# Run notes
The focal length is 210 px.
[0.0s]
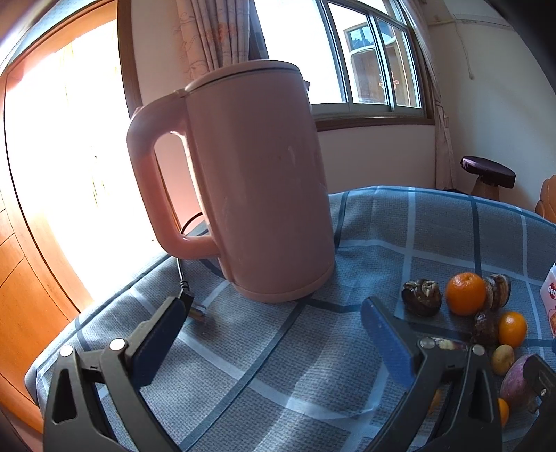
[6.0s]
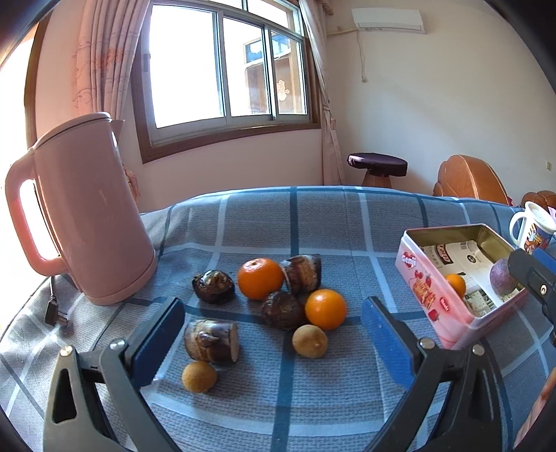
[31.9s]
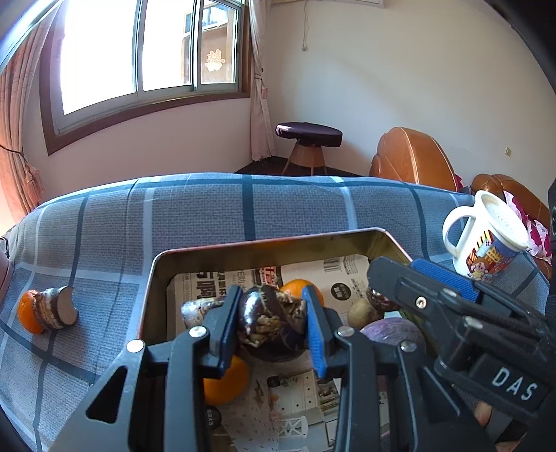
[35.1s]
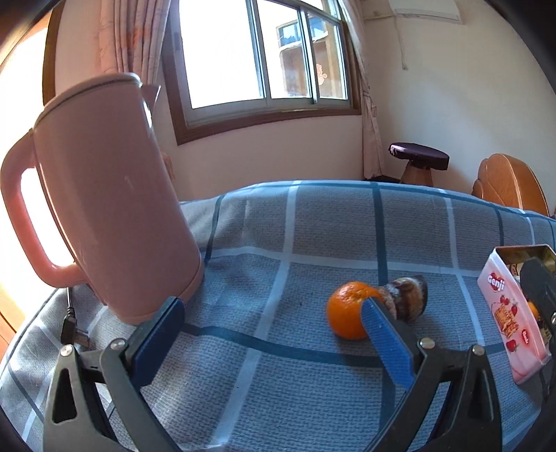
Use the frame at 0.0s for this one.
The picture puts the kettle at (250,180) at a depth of 0.167 meters.
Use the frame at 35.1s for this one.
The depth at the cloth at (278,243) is 0.241 meters.
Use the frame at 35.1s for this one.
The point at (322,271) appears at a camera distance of 0.214 meters.
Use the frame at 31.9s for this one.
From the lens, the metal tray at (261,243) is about 0.163 meters away.
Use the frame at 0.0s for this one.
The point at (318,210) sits 0.210 meters from the camera.
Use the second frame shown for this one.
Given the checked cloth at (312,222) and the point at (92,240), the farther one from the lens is the checked cloth at (312,222).
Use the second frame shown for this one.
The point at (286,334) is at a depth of 0.177 meters.
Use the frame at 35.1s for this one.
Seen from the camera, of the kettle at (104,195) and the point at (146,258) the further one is the point at (146,258).
